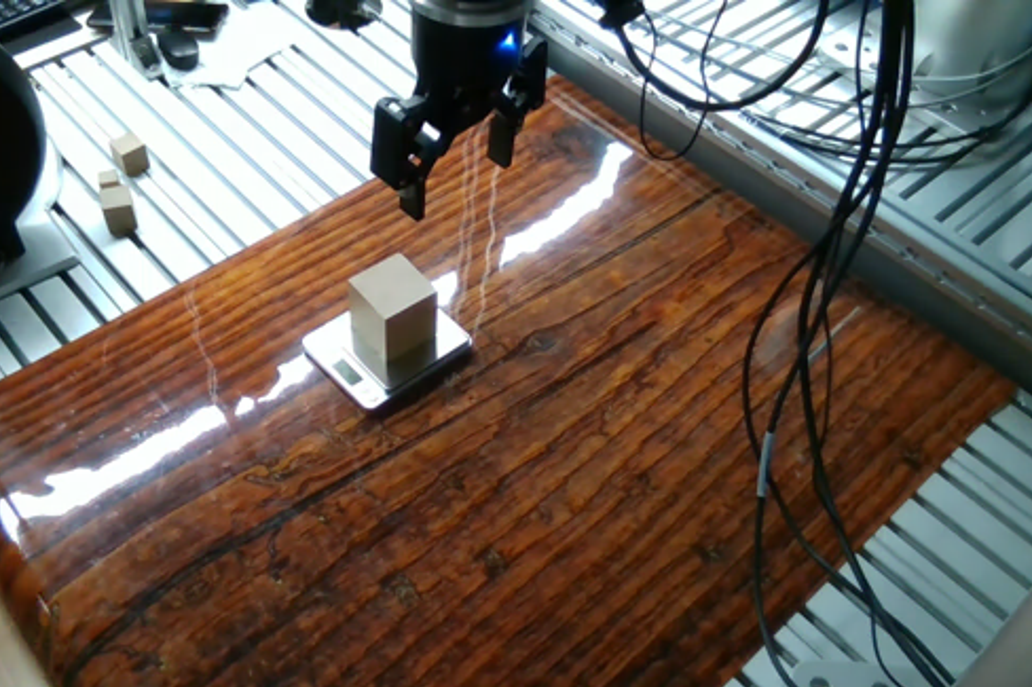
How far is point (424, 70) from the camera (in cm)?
63.7
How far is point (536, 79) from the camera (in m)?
0.70
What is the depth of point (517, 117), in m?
0.72
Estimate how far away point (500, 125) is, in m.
0.74
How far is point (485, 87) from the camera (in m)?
0.67
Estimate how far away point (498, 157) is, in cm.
75.8
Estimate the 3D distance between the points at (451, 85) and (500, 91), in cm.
4.3
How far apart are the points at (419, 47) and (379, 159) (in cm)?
8.1
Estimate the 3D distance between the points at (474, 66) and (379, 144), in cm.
8.4
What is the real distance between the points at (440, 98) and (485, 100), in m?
0.05
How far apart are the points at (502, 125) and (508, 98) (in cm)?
4.7
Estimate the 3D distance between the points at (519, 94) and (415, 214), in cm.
12.0
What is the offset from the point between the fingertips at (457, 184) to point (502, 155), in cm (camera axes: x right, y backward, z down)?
3.4, -1.0, -2.5
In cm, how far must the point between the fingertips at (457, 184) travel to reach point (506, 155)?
4.5
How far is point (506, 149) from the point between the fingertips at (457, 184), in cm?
4.6
